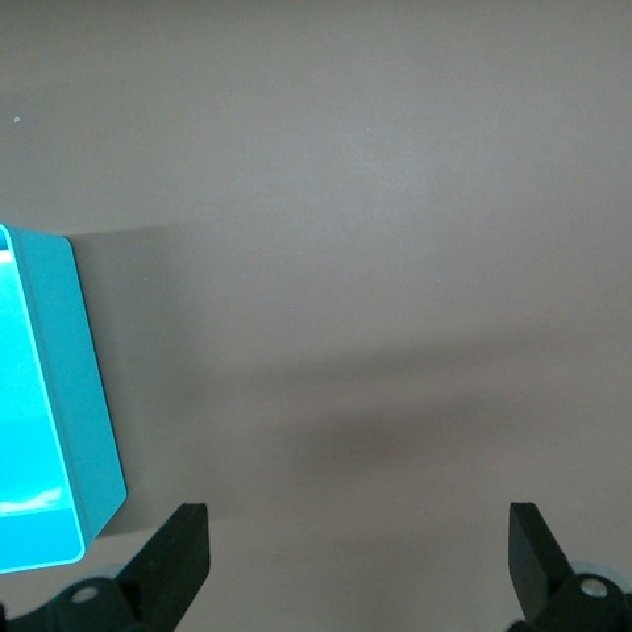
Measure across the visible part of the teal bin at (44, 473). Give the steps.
Actual size ≈ 32.4 cm
Edge pixels: (46, 235), (46, 565)
Apparent size = 565 − 235 = 330 px
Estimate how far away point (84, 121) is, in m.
0.518
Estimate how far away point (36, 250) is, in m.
0.472
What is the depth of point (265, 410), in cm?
56.6
